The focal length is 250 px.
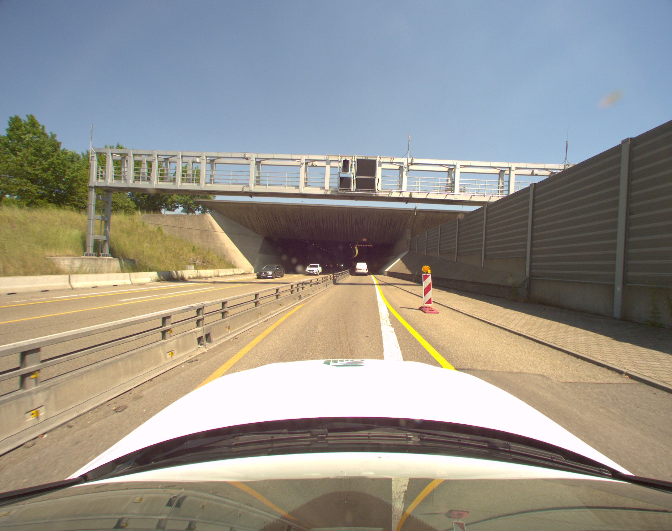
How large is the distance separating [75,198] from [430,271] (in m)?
33.9

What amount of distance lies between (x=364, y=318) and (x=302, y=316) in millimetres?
1857

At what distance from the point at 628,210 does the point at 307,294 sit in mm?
11380

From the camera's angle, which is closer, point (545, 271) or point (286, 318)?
point (286, 318)

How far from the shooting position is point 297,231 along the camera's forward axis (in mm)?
39542

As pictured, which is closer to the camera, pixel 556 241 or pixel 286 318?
pixel 286 318

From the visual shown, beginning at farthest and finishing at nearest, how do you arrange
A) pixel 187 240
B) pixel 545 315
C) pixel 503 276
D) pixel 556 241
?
pixel 187 240 > pixel 503 276 > pixel 556 241 > pixel 545 315

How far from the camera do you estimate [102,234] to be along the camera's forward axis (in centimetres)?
2259

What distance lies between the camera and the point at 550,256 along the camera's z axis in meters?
10.4

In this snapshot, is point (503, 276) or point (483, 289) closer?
point (503, 276)

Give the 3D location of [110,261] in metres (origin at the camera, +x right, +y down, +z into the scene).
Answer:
(-17.60, -0.17, 19.20)

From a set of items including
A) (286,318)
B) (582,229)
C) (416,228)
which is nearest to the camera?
(286,318)

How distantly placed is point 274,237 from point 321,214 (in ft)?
32.5

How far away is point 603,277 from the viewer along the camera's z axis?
813 centimetres

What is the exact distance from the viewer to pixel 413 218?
35.7m

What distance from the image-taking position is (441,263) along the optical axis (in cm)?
2173

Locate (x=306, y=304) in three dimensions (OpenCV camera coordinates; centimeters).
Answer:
(-135, 158, 997)

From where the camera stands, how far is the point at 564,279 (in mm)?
9634

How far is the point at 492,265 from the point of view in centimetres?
1450

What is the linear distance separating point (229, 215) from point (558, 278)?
38265 mm

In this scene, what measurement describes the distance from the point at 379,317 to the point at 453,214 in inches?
1247

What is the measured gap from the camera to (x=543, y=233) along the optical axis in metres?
10.9

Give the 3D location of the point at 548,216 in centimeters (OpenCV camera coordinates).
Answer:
(878, -197, 1059)
